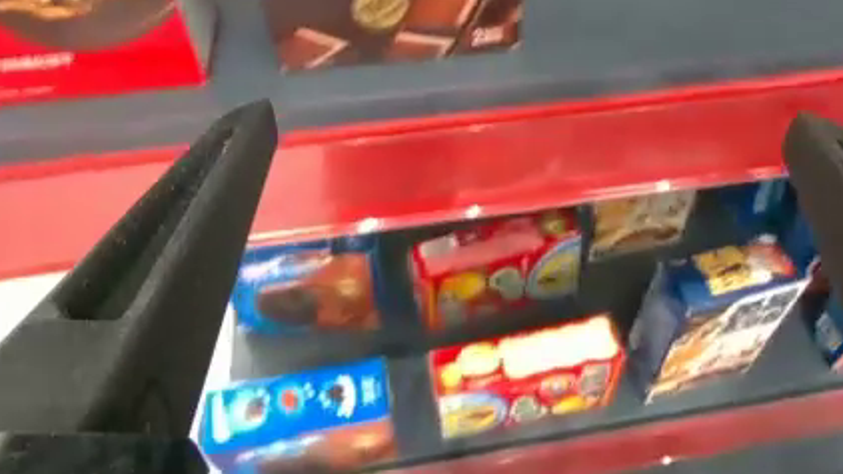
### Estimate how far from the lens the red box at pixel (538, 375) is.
About 50.4 centimetres

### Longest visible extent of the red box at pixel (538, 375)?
About 15.1 centimetres

